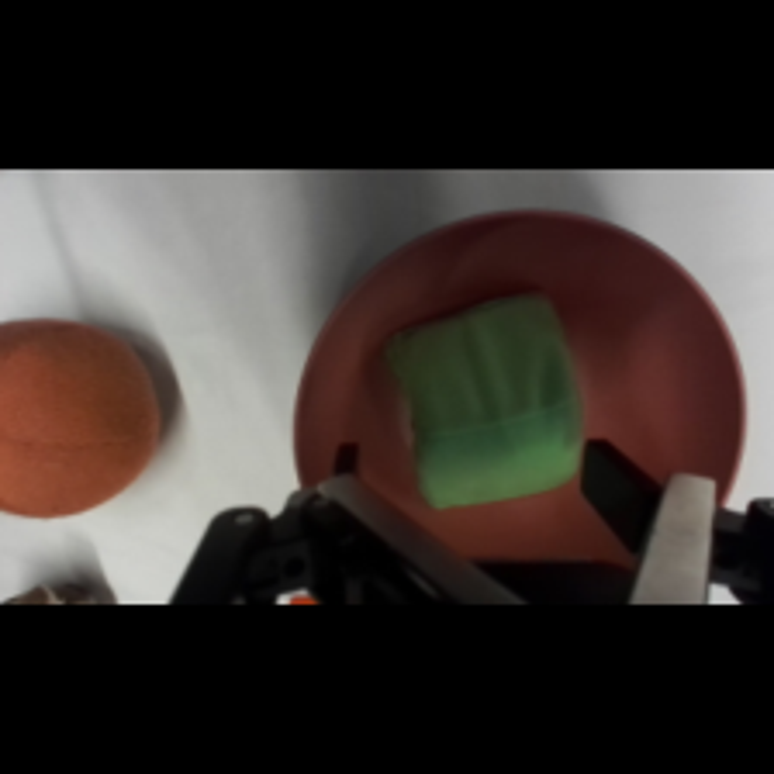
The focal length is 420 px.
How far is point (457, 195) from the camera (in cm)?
19.8
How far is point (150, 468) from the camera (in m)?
0.236
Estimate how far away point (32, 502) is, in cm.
17.8
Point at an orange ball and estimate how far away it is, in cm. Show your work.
Pixel: (77, 409)
Endpoints: (79, 326), (79, 509)
Span in the image = 509 - 326 = 183 px
True span ≈ 8.2 cm
Depth = focal length · true span / span in the image = 420 · 8.2 / 183 = 18.8 cm
